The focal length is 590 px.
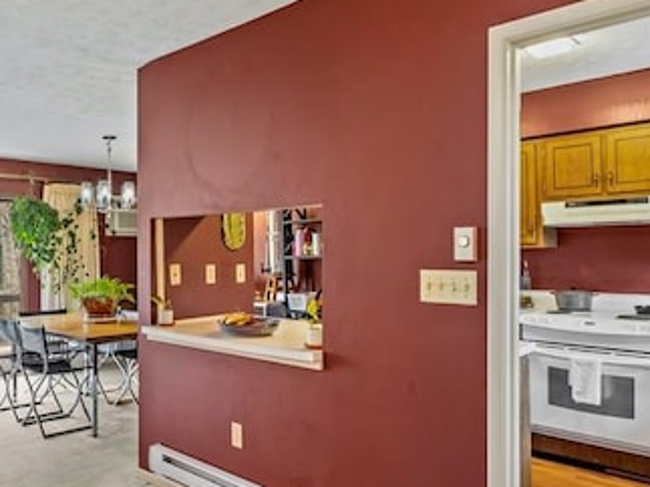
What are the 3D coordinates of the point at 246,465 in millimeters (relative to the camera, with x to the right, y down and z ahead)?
(-400, 1103, 2890)

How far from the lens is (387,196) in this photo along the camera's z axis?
2384mm

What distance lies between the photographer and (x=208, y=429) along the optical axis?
3.07 metres

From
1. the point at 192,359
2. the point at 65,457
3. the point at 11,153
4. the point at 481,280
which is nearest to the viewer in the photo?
the point at 481,280

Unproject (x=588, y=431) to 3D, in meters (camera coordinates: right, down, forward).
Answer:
(1.57, 1.14, 3.78)

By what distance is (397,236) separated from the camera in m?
2.36

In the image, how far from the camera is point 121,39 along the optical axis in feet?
9.94

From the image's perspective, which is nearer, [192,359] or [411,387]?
[411,387]

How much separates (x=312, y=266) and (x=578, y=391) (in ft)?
11.6

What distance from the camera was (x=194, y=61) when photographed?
3.17 m

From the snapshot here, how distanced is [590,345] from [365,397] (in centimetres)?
196

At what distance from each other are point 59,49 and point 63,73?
46cm

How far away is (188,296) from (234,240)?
552 millimetres

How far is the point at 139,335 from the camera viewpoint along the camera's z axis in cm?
346

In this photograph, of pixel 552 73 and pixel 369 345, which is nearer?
pixel 369 345

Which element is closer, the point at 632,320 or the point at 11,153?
the point at 632,320

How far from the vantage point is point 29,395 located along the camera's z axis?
535 centimetres

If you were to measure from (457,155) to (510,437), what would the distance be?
991mm

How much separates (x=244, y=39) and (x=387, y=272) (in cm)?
140

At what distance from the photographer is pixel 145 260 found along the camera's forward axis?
137 inches

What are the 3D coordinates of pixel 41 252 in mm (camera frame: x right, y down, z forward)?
(-3202, 103, 6330)

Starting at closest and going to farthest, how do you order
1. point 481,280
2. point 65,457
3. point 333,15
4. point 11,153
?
point 481,280
point 333,15
point 65,457
point 11,153

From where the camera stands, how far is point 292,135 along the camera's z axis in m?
2.71
